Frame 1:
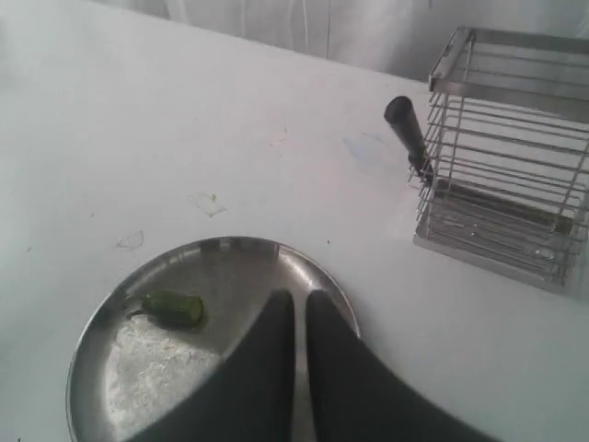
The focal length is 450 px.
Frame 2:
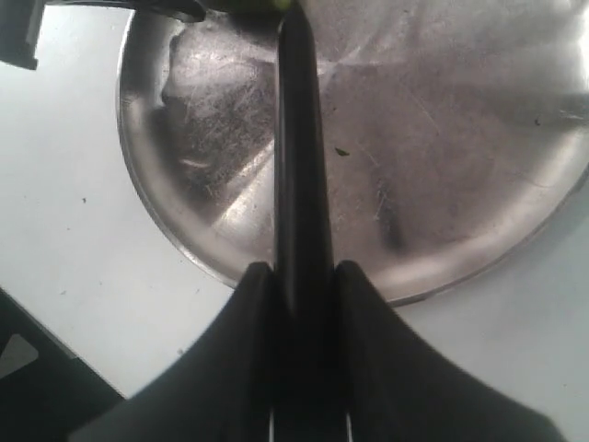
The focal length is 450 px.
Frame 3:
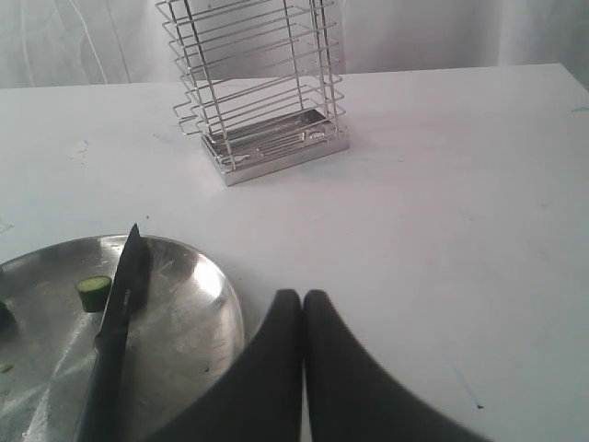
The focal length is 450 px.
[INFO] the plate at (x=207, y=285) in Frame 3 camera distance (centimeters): 35.8
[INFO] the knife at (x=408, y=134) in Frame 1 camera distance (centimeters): 38.4
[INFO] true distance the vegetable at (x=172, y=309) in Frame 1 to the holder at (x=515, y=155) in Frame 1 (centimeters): 49.0
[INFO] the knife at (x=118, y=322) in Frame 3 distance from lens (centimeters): 32.8
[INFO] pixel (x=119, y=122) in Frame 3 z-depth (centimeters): 68.8
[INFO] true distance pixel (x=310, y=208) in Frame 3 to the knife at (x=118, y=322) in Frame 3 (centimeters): 20.7
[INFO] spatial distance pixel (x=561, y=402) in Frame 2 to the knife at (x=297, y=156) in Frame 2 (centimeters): 16.2
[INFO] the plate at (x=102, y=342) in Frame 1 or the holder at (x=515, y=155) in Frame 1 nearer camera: plate
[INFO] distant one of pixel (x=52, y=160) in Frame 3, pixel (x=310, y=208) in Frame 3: pixel (x=52, y=160) in Frame 3
